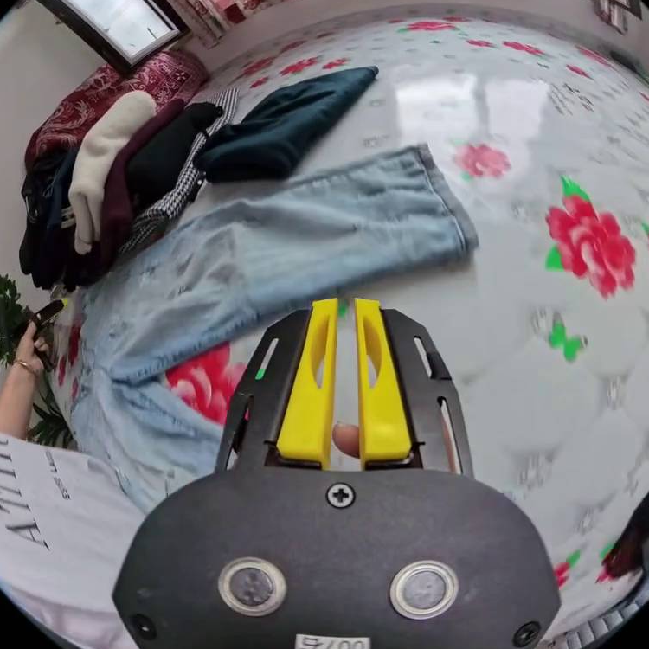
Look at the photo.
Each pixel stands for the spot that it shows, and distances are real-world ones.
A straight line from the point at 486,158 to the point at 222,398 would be 41.6 cm long.
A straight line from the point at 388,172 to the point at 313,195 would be 9.8 cm long.
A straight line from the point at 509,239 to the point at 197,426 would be 37.9 cm long.
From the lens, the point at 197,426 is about 24.1 cm away.
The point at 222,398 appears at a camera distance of 25.3 cm.
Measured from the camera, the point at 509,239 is 18.3 cm away.
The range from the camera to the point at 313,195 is 28.0 cm.
